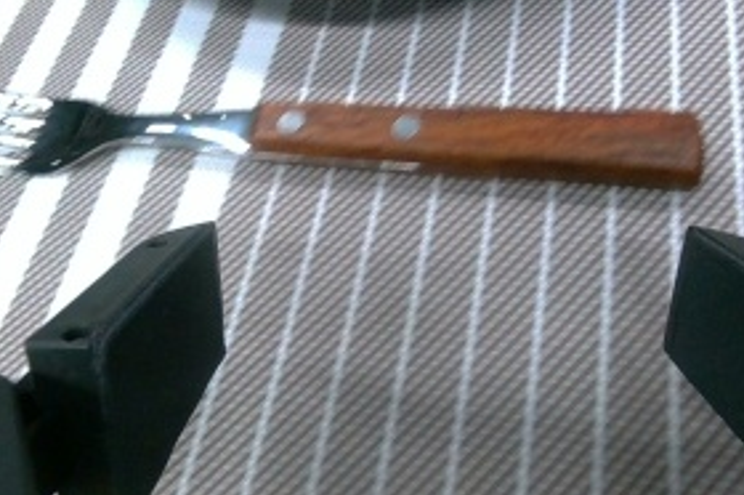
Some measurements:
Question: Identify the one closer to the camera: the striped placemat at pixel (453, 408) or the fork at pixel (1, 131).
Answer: The striped placemat

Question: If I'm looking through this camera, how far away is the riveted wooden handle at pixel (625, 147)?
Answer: 11.8 cm

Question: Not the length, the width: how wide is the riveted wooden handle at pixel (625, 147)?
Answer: 1.4 cm

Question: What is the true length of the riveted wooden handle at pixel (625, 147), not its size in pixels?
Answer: 9.7 cm

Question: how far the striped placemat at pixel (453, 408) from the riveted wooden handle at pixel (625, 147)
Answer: 6.3 cm

